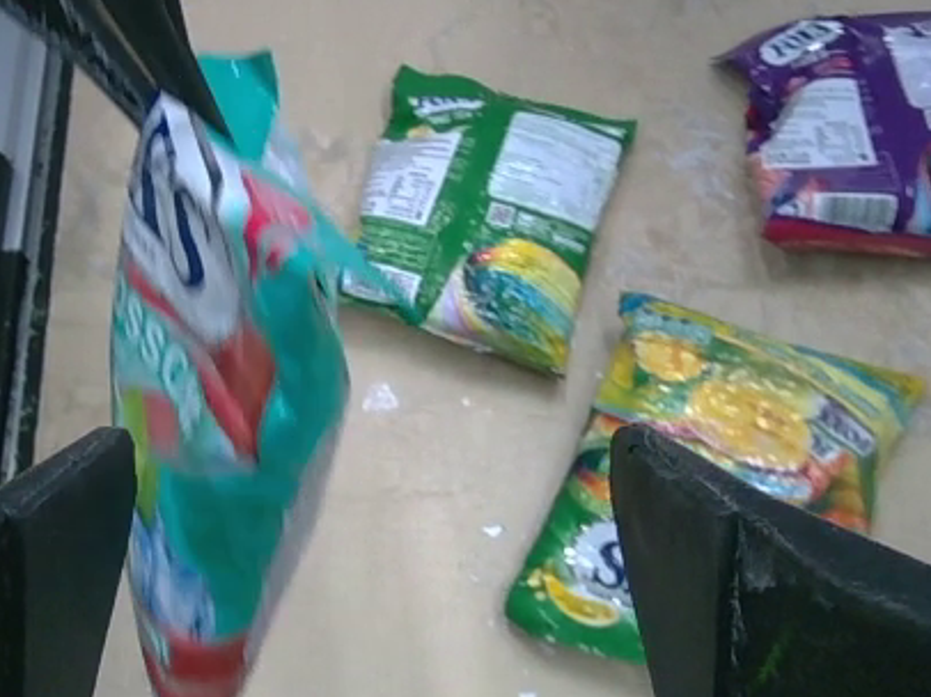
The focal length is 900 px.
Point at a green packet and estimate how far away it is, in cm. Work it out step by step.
Position in the image: (487, 191)
Edge pixels: (366, 181), (591, 247)
Size in the image = √((591 − 366)² + (247 − 181)²) = 234 px
Actual size ≈ 11.7 cm
Distance from the camera = focal length × actual size ÷ size in the image = 900 × 11.7 ÷ 234 = 45.0 cm
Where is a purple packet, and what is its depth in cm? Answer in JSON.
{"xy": [879, 127], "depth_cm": 42.9}
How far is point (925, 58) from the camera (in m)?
0.44
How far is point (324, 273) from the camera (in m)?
0.14
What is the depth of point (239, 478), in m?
0.16
